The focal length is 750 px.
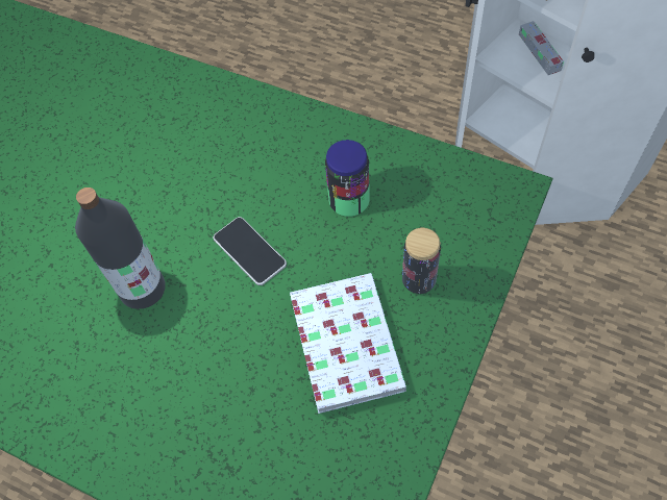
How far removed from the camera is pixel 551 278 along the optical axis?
2203 mm

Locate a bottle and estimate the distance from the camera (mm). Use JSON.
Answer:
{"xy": [118, 250], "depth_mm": 1204}

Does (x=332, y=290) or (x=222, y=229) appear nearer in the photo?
(x=332, y=290)

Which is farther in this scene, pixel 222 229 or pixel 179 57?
pixel 179 57

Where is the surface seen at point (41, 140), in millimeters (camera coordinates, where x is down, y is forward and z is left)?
(-234, 1592, 622)

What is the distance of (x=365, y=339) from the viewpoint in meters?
1.302

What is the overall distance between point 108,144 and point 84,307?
38.0 cm

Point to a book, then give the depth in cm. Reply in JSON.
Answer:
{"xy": [346, 343], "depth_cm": 130.0}

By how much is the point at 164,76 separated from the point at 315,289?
0.649 meters

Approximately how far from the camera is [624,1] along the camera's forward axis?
1534 mm

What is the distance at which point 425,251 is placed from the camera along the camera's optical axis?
49.20 inches

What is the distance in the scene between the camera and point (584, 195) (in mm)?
2162

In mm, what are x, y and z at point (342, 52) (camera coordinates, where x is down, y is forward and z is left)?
(-710, 2690, -32)

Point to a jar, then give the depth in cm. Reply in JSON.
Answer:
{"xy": [421, 260], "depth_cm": 126.0}

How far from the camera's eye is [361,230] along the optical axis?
144.0cm

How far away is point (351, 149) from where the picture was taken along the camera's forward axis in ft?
4.438

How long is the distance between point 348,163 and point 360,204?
0.376ft

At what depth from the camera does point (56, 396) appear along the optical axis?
4.282ft

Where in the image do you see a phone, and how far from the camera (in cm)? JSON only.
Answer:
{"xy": [249, 251], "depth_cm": 142.0}

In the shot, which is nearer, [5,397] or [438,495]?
[5,397]

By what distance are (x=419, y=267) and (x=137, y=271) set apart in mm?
482
